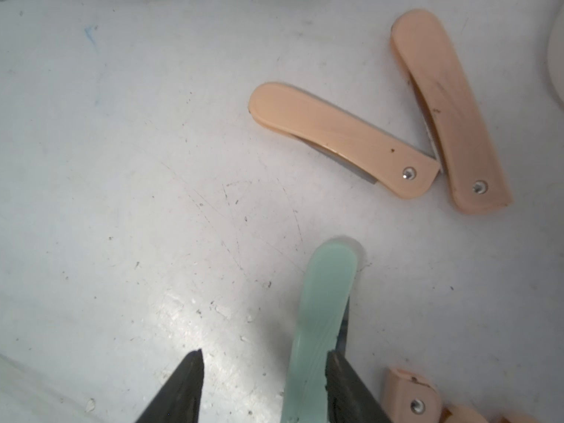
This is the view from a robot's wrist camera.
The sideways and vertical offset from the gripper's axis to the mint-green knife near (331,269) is 0.031 metres to the right and 0.015 metres up.
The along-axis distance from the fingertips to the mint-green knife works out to 0.036 metres.
